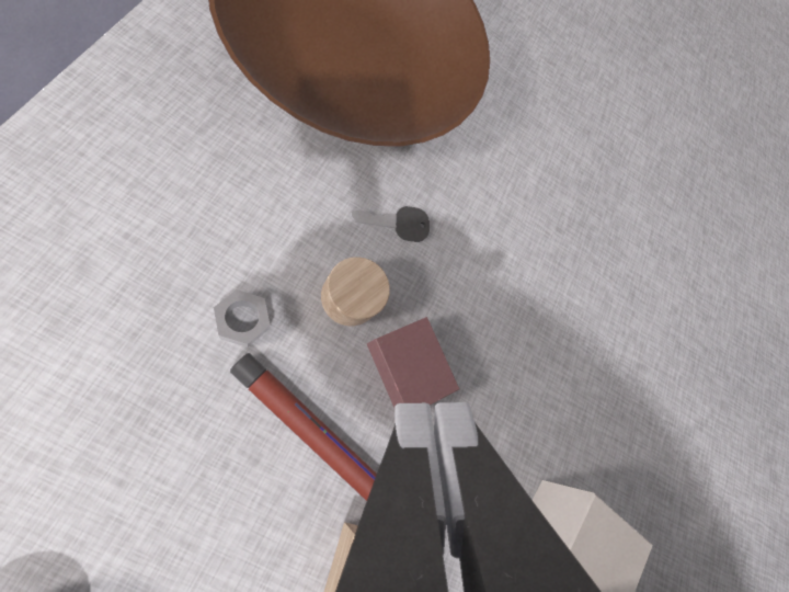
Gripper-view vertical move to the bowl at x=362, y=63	up
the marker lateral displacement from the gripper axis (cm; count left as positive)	+5.3
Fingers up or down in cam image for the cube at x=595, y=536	down
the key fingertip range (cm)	19.1
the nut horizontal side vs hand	left
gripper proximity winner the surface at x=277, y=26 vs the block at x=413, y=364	block at x=413, y=364
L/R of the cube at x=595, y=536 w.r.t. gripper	right
